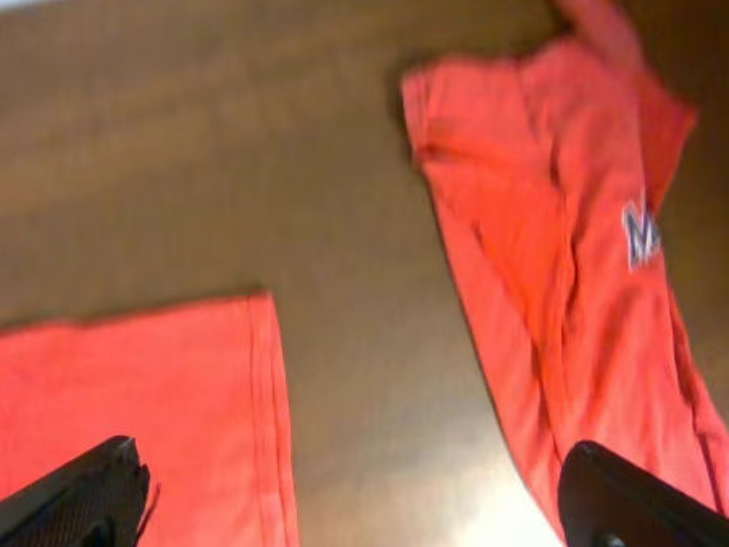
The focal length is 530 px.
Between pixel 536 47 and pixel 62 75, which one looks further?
pixel 536 47

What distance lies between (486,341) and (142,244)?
0.27 m

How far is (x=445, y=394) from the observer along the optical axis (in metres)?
0.40

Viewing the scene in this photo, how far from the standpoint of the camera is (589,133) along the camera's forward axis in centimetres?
42.1

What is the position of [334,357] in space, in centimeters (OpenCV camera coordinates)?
(-2.2, 6.2, 38.9)

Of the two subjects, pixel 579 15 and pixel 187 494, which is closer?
pixel 187 494

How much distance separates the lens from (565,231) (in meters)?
0.41

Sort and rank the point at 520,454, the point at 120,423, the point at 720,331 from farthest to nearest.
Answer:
the point at 720,331 > the point at 520,454 > the point at 120,423

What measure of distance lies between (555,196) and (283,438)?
0.28 m

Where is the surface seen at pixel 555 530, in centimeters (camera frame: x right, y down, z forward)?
(14.7, 19.7, 40.3)

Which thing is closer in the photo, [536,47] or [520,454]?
[520,454]

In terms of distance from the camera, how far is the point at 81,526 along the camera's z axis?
7.4 cm

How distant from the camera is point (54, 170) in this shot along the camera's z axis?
36.7cm

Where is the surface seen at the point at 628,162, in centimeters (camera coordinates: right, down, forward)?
(21.1, -8.9, 42.3)

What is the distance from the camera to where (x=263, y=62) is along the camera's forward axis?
403 mm

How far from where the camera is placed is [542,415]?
404 millimetres

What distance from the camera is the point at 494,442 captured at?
0.40 meters

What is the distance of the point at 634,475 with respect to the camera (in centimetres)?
7.7

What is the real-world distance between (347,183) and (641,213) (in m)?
0.23

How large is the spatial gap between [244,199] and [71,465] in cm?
32.7

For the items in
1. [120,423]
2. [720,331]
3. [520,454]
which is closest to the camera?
[120,423]

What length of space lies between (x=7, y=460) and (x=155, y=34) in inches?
12.64

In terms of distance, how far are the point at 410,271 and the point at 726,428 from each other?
29.5 cm
